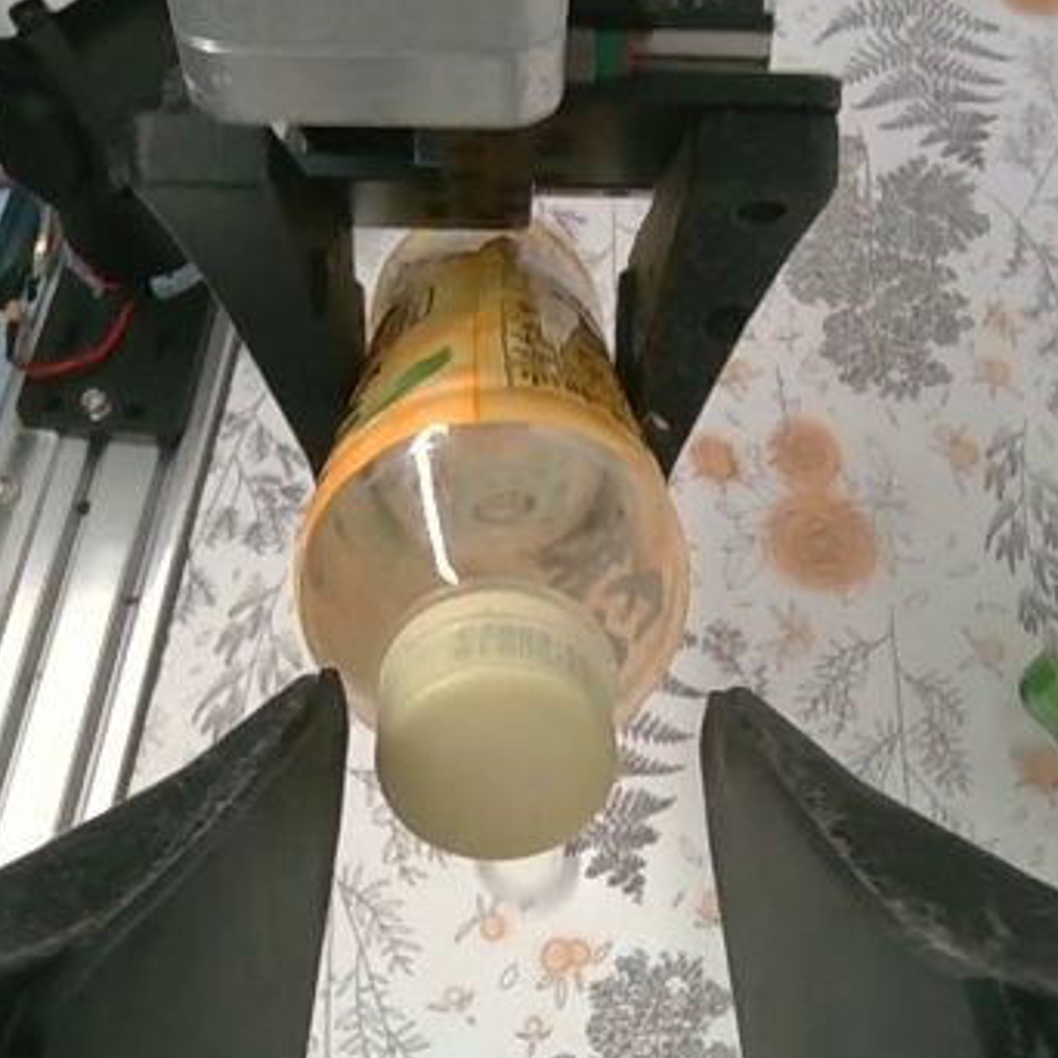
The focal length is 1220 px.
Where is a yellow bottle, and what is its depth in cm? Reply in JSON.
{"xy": [490, 567], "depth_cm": 17.0}
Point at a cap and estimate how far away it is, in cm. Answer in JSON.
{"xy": [499, 682], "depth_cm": 14.5}
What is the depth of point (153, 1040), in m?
0.07
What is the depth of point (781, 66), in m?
0.62
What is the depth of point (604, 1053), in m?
0.41
